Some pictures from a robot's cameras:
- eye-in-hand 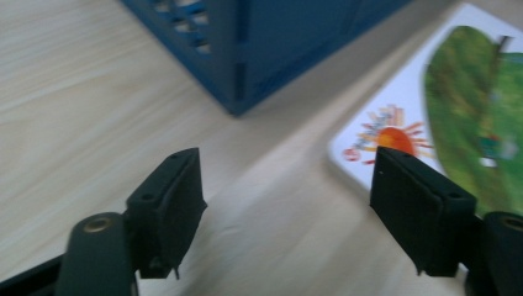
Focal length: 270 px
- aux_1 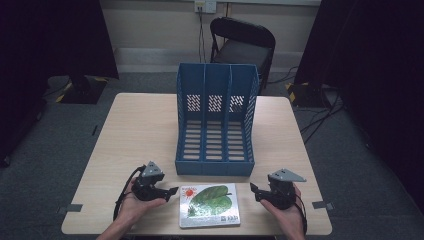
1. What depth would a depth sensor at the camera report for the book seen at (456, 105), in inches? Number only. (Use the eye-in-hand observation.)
5.8
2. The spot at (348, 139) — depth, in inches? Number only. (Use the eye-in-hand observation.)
5.2
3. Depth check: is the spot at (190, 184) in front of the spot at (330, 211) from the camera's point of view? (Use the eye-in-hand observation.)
yep
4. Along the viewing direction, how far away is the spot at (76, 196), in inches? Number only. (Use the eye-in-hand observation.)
4.7
